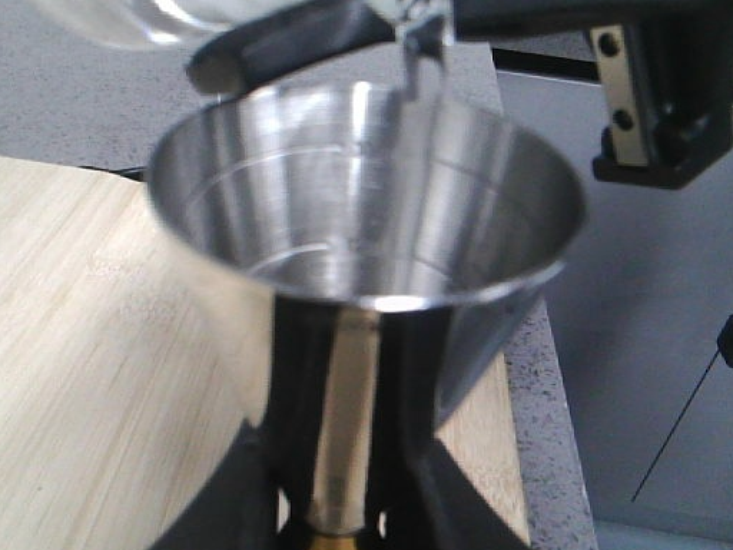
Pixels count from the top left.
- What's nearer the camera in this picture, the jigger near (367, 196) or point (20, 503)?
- the jigger near (367, 196)
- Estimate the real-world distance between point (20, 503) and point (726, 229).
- 827 mm
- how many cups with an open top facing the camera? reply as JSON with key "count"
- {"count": 1}
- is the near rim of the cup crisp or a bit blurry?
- a bit blurry
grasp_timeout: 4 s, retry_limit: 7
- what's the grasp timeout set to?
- 4 s
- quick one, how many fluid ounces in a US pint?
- 16 fluid ounces
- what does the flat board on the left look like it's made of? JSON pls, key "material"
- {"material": "wood"}
